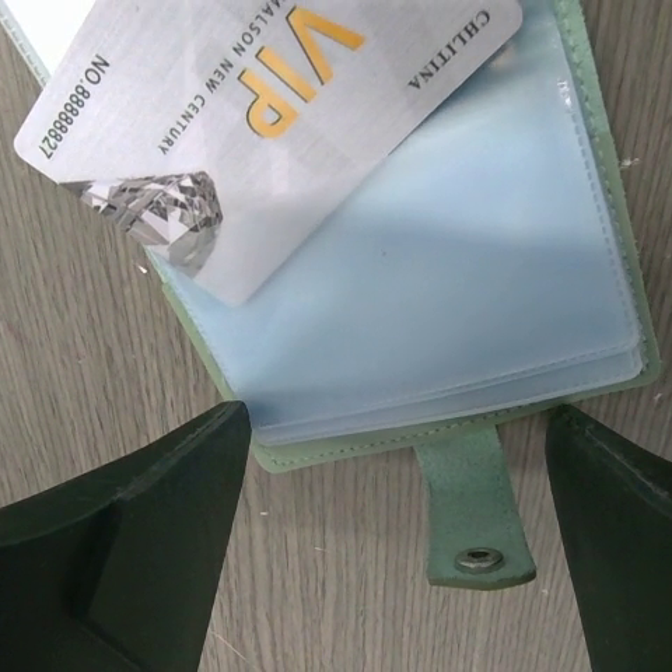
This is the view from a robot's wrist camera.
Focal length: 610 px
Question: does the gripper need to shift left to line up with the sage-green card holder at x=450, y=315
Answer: no

